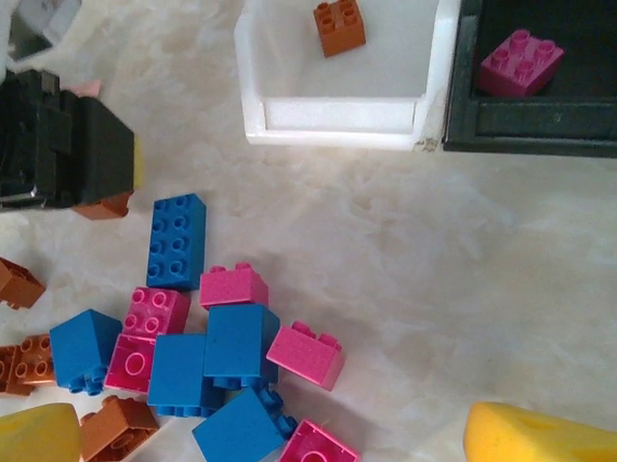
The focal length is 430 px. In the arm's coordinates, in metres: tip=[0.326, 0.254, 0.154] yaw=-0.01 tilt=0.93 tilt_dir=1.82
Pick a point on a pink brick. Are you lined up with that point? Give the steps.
Pink brick: at (520, 62)
Where the gripper would land, going straight down: (361, 444)
Gap right in the image ≈ 0.114 m
Gap up in the image ≈ 0.201 m
Image right, in the arm's axes = (cos(yaw), sin(yaw)) = (cos(-0.01), sin(-0.01)) = (1.000, -0.010)
Image up, in the arm's axes = (-sin(yaw), cos(yaw)) = (0.010, 1.000)
Move = gap right · image right + gap up · image up = 0.114 · (1.000, -0.010) + 0.201 · (0.010, 1.000) = (0.116, 0.200) m
New position = tip + move = (0.326, 0.254) + (0.116, 0.200) = (0.442, 0.454) m
Distance to move = √(0.116² + 0.200²) = 0.231 m
Lined up (within 0.02 m)? 0.231 ≥ 0.02, so no
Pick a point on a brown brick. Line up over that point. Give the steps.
Brown brick: at (339, 27)
Where the gripper would land, going straight down: (361, 444)
Gap right in the image ≈ 0.013 m (measured in the arm's xy plane; from this camera angle, the point appears left of the landing spot)
Gap up in the image ≈ 0.275 m
Image right, in the arm's axes = (cos(yaw), sin(yaw)) = (cos(-0.01), sin(-0.01)) = (1.000, -0.010)
Image up, in the arm's axes = (-sin(yaw), cos(yaw)) = (0.010, 1.000)
Move = gap right · image right + gap up · image up = 0.013 · (1.000, -0.010) + 0.275 · (0.010, 1.000) = (0.016, 0.275) m
New position = tip + move = (0.326, 0.254) + (0.016, 0.275) = (0.342, 0.529) m
Distance to move = √(0.016² + 0.275²) = 0.275 m
Lined up before the move (within 0.02 m)? 0.275 ≥ 0.02, so no
